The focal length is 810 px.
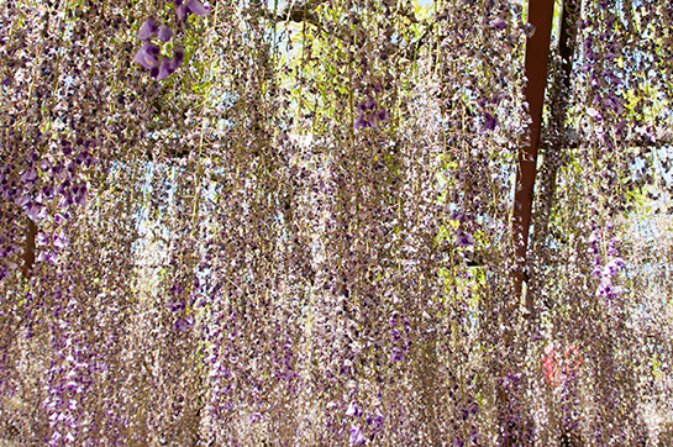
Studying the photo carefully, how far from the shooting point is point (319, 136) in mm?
3785

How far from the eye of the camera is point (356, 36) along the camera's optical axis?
239 centimetres

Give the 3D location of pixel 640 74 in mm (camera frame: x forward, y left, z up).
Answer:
(2856, -1092, 536)

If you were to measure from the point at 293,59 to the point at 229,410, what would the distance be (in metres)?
1.75

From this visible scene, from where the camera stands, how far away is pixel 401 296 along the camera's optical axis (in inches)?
144

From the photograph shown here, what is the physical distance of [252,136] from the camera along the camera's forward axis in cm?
317

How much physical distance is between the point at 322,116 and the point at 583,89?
1145 millimetres

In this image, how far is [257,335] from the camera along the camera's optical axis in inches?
136

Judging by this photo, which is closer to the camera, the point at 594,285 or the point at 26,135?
the point at 26,135

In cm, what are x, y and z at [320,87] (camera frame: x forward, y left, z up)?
(302, 6, 52)

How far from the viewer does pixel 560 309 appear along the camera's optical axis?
4759 millimetres

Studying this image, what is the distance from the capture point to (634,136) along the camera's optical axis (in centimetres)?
308

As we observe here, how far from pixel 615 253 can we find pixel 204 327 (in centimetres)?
179

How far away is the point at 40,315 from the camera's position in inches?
157

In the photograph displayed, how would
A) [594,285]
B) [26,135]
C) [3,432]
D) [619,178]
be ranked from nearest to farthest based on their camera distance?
[26,135]
[619,178]
[594,285]
[3,432]

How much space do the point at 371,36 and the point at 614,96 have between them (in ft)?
3.07

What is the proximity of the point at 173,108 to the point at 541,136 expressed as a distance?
1.66m

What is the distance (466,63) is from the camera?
7.66 ft

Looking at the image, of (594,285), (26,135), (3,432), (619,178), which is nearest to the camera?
(26,135)

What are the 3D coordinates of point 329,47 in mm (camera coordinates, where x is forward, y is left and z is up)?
(2709, 24, 598)

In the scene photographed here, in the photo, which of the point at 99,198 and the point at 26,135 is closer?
the point at 26,135

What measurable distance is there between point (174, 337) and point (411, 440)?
1.54 meters

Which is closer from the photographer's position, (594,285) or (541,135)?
(541,135)
